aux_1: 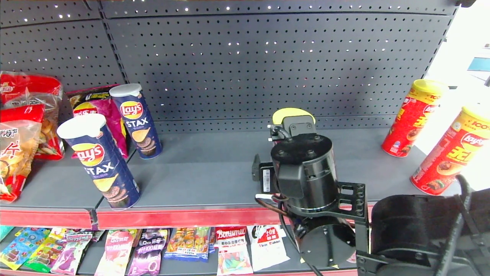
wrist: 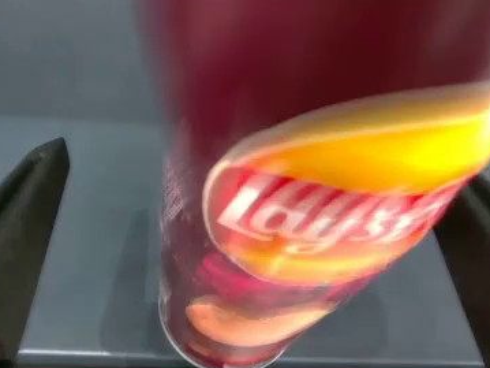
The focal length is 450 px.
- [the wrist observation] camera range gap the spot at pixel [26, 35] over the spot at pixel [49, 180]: 7.4 in
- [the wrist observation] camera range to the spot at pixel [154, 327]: 7.8 in
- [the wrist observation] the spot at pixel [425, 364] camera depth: 8.2 in
